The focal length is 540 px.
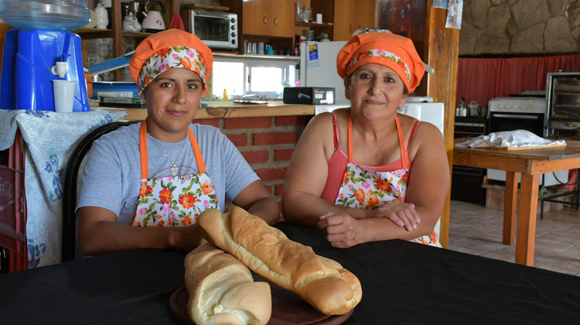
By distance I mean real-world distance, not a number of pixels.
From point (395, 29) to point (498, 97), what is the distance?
454 cm

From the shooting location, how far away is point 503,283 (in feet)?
3.53

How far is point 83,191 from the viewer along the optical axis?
1511 mm

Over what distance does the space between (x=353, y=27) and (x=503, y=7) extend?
2.13m

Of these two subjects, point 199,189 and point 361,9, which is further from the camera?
point 361,9

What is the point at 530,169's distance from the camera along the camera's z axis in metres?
3.50

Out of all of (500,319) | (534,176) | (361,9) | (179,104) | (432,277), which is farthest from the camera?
(361,9)

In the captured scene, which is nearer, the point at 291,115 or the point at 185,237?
the point at 185,237

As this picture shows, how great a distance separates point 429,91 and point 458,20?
0.48 m

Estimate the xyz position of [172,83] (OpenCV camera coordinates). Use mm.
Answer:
(-360, -242, 1658)

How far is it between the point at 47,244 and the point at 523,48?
7193mm

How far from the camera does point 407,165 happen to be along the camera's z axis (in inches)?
75.4

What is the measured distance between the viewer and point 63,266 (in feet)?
3.65

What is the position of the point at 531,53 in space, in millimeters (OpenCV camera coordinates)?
(3282, -1486, 7371)

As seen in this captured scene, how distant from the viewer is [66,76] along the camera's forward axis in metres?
1.93

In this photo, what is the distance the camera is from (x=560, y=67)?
23.2ft

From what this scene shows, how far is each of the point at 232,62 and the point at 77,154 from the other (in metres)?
5.59

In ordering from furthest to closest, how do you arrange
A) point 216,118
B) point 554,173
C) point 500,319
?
point 554,173 → point 216,118 → point 500,319

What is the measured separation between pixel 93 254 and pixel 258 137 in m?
1.56

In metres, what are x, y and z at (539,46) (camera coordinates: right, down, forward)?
(3.36, -1.56, 7.31)

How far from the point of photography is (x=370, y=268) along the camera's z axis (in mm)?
1154

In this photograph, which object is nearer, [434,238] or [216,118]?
[434,238]

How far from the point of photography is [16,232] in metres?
1.81
